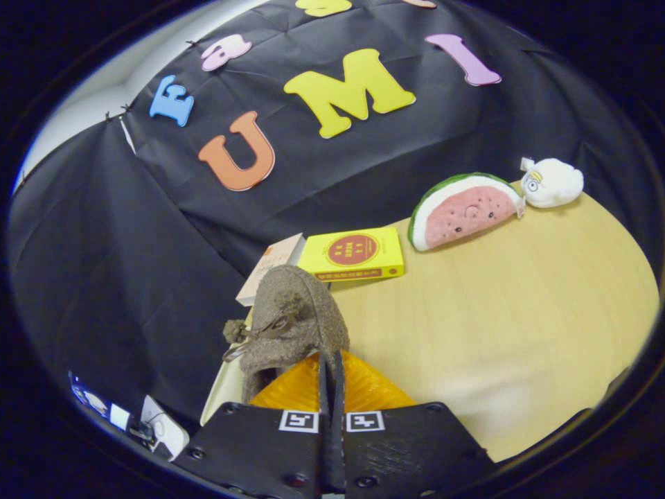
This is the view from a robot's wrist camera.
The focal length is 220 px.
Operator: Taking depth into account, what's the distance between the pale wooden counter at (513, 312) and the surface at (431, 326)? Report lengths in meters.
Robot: 0.163 m
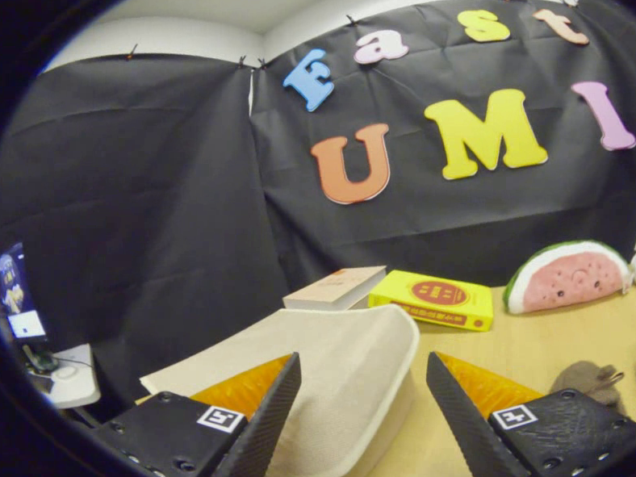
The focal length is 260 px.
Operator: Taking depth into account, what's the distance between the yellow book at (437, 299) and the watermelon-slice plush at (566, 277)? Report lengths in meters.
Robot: 0.286 m
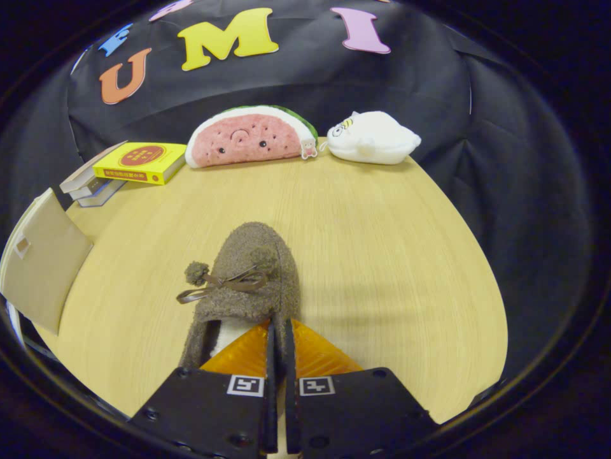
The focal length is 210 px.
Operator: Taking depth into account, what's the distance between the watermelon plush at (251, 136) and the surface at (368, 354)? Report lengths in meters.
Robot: 0.450 m
